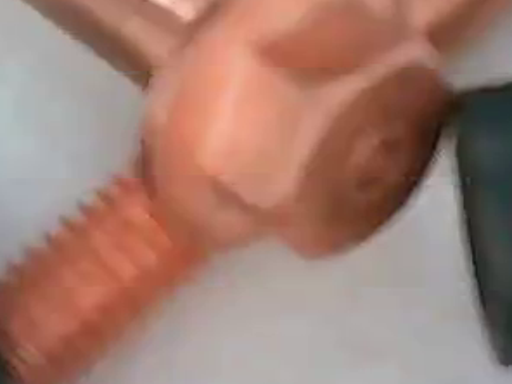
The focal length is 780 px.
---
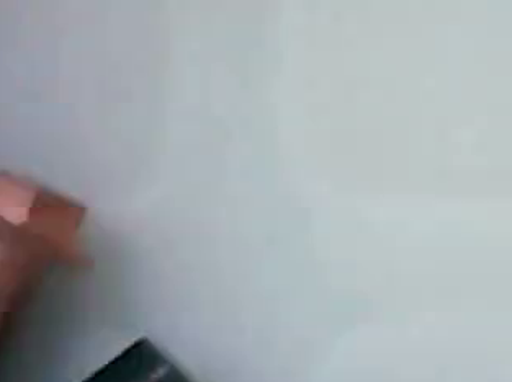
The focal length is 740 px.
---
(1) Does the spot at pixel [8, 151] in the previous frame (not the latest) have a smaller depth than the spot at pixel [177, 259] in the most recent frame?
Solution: yes
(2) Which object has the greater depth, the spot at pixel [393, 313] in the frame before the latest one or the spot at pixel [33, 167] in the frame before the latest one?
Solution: spot at pixel [393, 313] in the frame before the latest one
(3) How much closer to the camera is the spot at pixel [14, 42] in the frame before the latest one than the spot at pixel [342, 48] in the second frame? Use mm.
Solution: 95
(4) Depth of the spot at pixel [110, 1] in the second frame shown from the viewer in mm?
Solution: 229
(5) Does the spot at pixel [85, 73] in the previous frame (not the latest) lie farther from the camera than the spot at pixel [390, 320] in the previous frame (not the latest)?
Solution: no
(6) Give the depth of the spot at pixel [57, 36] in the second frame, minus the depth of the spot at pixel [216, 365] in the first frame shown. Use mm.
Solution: 73
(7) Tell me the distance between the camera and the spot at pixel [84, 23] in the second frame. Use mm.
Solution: 232
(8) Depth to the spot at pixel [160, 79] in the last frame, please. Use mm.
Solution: 234
